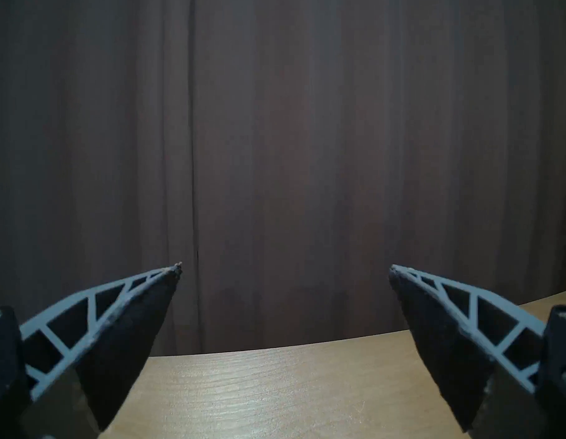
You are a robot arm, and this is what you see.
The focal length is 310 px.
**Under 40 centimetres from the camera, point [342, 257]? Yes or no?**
no

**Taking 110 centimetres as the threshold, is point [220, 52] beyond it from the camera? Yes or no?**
no

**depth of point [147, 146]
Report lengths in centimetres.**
78.4 centimetres

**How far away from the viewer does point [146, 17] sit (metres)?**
0.703 metres

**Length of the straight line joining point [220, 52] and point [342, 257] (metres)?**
0.694 metres

